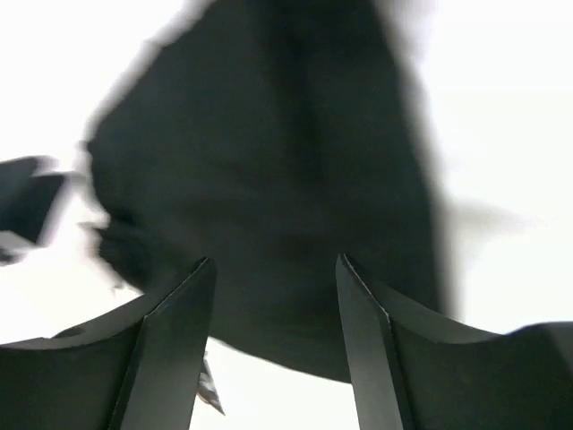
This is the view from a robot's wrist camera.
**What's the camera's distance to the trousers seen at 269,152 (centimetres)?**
20.2

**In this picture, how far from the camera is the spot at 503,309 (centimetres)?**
17.1

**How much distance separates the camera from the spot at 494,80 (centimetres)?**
14.1

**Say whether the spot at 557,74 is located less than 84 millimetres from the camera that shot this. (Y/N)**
N

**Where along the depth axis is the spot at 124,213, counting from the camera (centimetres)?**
40.7

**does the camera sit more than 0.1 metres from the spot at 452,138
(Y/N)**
Y

